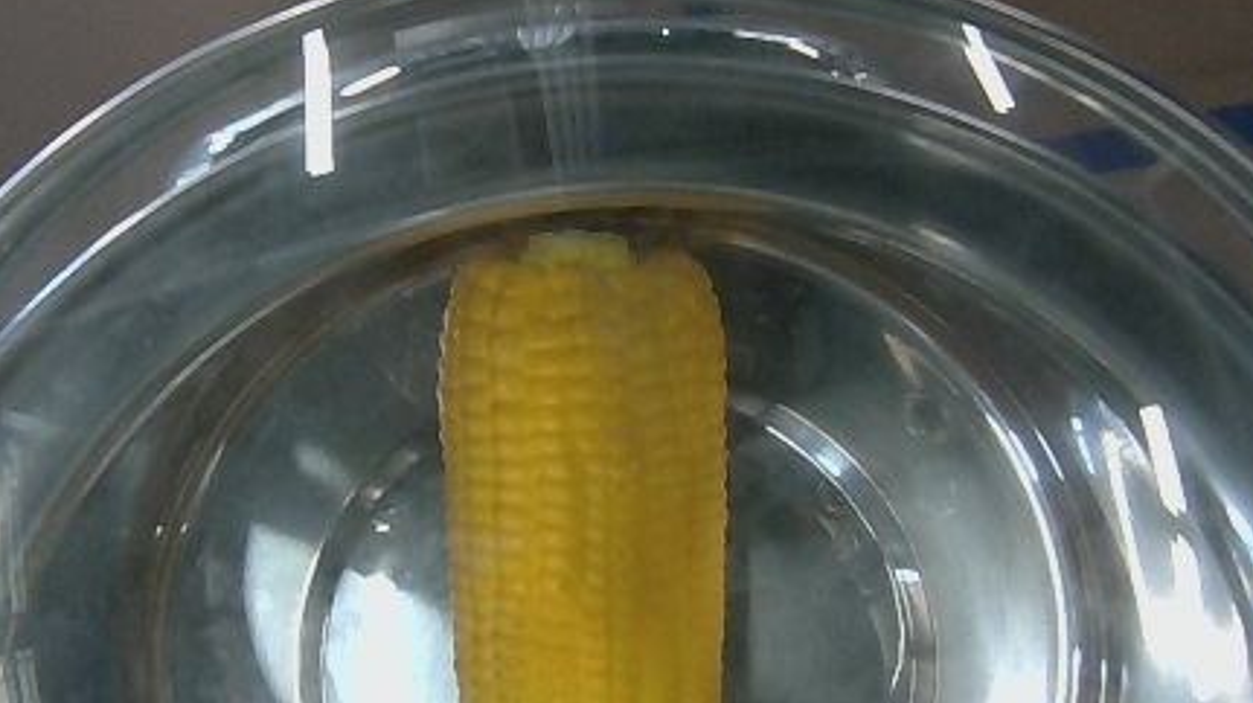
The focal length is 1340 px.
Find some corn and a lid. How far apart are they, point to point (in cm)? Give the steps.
Corn: pixel (582, 347), depth ≈ 22.1 cm
Lid: pixel (1181, 472), depth ≈ 21.3 cm
Difference in the image plane ≈ 9.7 cm
Depth difference = 22.1 - 21.3 = 0.8 cm
Total distance = √(difference in the image plane² + depth difference²) = √(9.7² + 0.8²) = 9.7 cm
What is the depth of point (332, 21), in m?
0.188
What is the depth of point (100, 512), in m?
0.219
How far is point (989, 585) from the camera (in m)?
0.276
